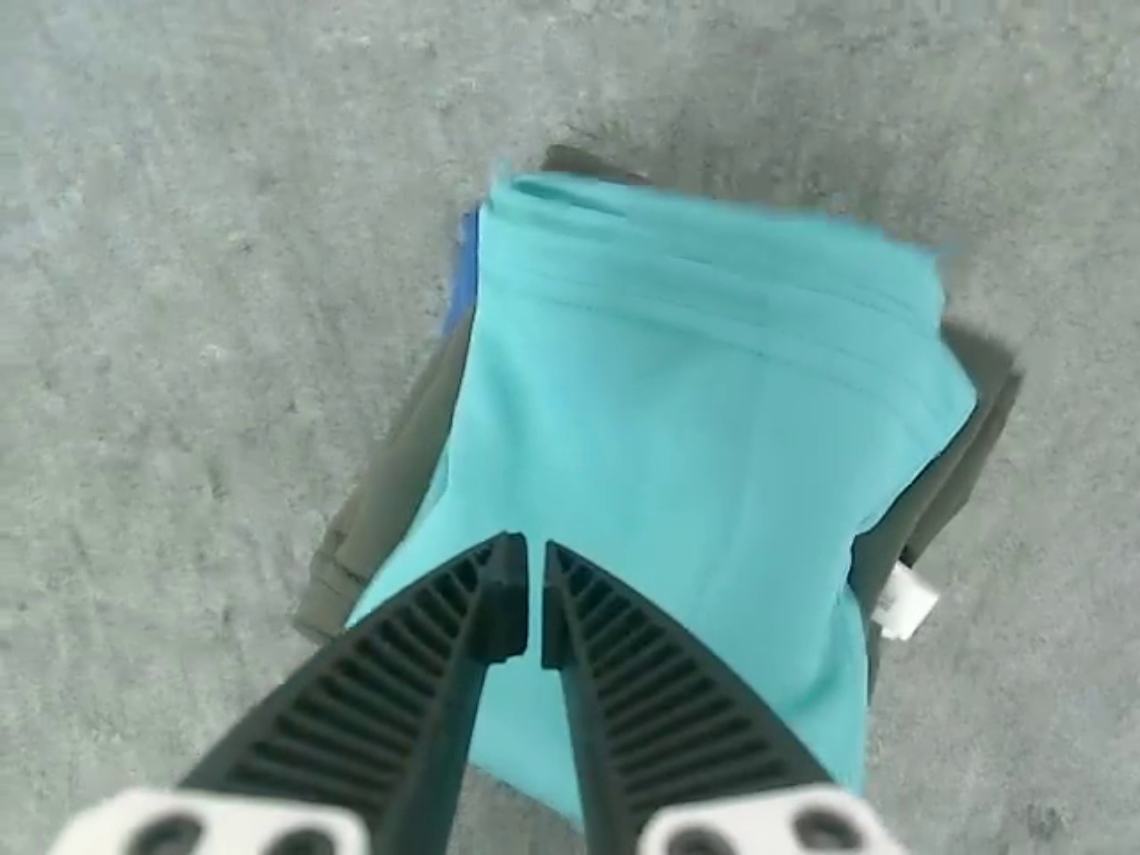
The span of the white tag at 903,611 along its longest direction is 18 mm.
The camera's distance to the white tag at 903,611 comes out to 201 mm.
